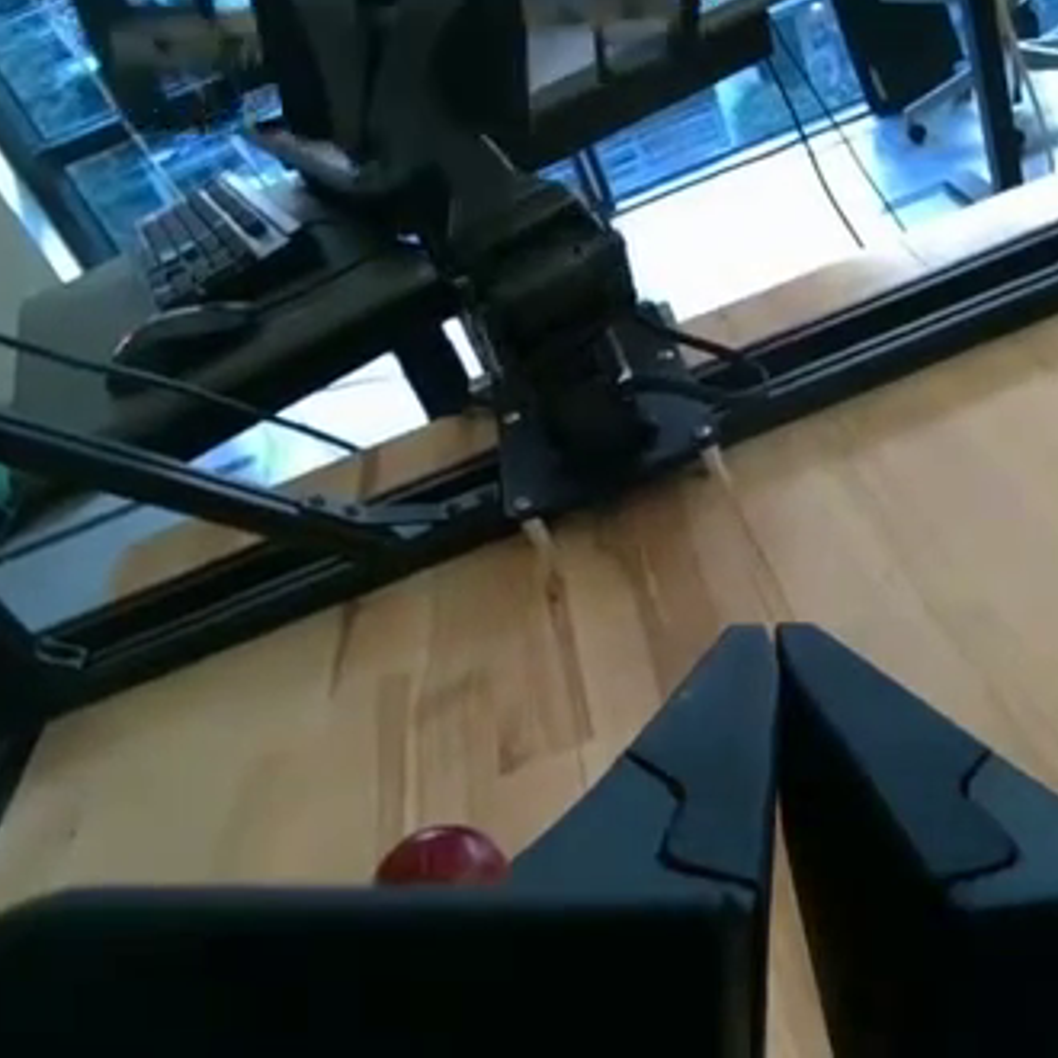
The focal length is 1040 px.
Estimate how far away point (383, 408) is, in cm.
84.6
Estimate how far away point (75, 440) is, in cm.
52.6
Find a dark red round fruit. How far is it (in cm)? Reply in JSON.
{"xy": [450, 854], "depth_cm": 36.4}
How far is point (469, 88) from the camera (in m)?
0.327
